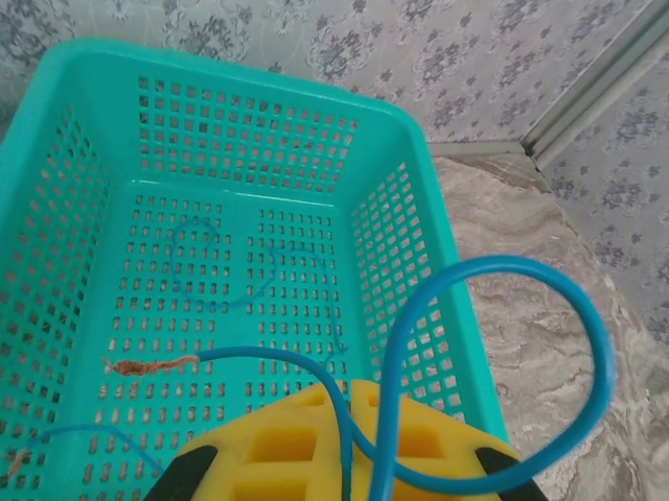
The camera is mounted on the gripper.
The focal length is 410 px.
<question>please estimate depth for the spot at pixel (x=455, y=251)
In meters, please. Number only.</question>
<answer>0.275</answer>
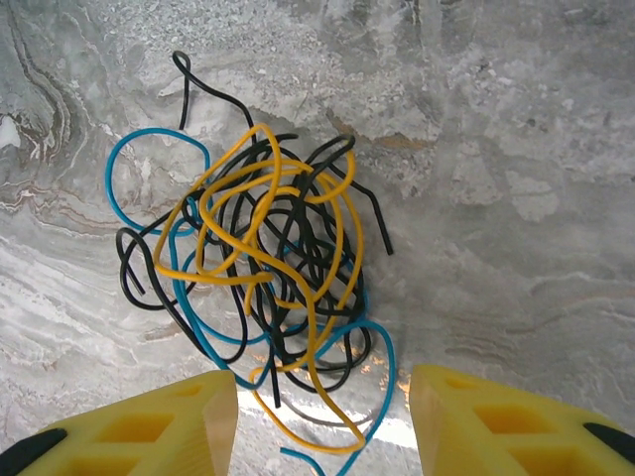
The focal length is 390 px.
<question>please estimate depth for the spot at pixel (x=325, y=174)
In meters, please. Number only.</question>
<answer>0.126</answer>
